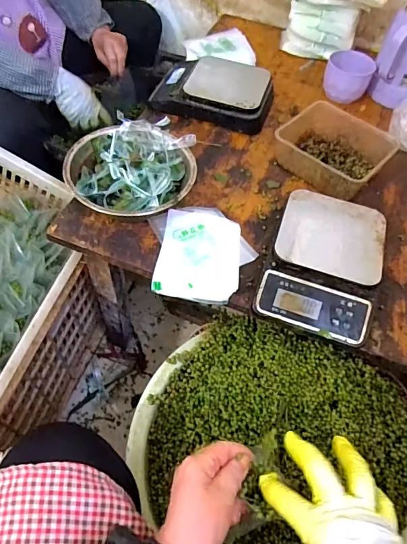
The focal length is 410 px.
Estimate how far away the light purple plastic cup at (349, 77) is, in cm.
83.5
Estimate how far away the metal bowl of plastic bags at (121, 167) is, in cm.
62.8
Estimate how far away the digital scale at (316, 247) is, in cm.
56.9
